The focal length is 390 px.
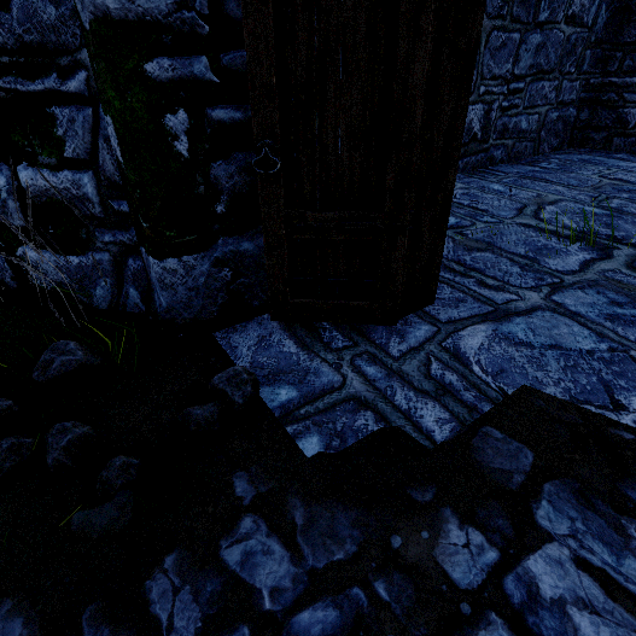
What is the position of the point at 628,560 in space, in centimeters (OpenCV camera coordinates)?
(105, 82, 135)

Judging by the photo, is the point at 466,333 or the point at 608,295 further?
the point at 608,295

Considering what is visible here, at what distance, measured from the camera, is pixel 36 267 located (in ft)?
8.56

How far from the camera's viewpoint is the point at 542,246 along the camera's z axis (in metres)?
3.47

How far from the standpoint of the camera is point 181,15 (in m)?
1.59

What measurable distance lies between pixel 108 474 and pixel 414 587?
120 centimetres

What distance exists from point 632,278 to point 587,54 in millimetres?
5441

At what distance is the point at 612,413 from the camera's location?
6.19 ft

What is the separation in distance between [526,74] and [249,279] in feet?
18.7

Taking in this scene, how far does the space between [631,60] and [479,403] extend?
303 inches

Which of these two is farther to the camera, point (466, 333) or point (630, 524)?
point (466, 333)

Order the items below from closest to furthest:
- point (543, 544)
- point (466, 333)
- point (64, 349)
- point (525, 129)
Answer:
1. point (543, 544)
2. point (64, 349)
3. point (466, 333)
4. point (525, 129)

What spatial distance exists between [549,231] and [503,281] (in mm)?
1330

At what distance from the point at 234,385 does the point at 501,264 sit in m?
2.43

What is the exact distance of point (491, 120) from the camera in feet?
18.0

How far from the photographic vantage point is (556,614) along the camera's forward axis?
4.04ft

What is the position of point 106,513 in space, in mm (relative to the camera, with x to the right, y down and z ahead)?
(-805, 741, 1524)

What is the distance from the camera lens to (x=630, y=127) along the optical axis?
255 inches

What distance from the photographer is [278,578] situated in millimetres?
1334

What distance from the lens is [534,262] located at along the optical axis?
3.22 meters

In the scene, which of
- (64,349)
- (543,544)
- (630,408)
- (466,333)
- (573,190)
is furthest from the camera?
(573,190)

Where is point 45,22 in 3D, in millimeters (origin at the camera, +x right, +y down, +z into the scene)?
(-1421, -1545, 1945)
